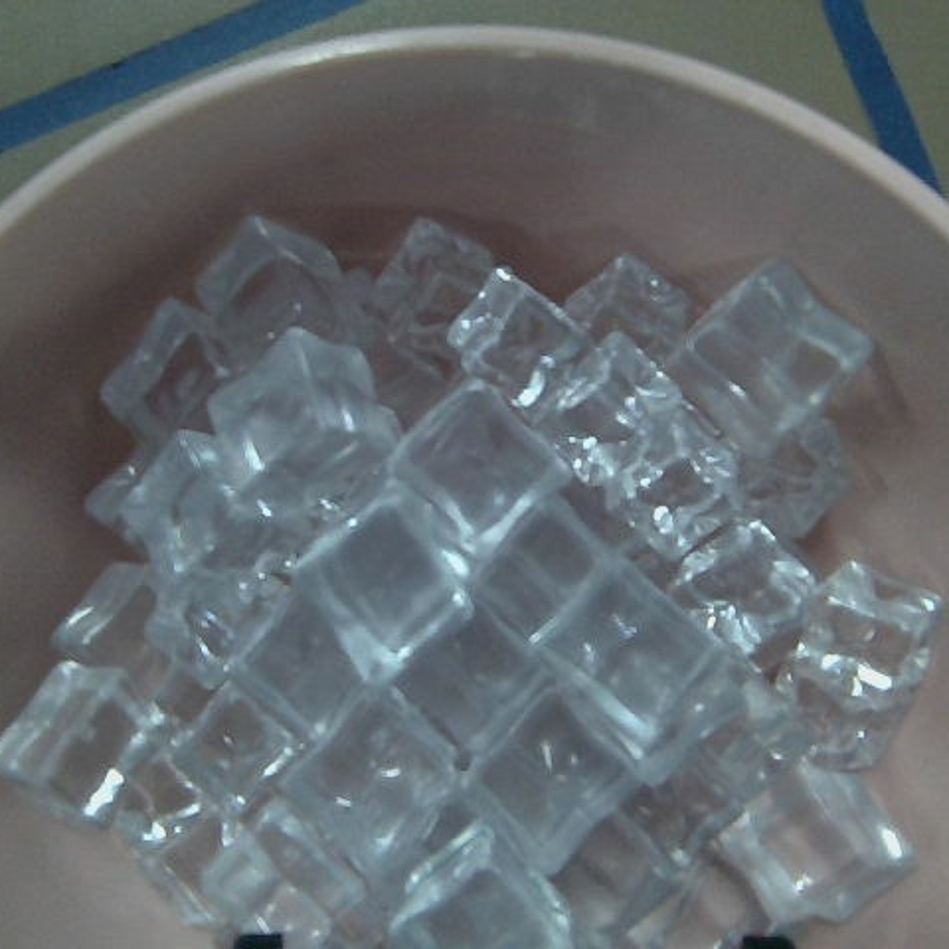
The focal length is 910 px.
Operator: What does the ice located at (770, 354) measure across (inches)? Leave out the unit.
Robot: 1.0
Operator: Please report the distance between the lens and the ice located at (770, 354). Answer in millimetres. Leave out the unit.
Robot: 159
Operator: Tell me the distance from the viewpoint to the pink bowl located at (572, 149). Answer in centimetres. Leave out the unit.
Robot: 14.7
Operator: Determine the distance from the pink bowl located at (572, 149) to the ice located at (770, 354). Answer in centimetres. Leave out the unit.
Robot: 5.0
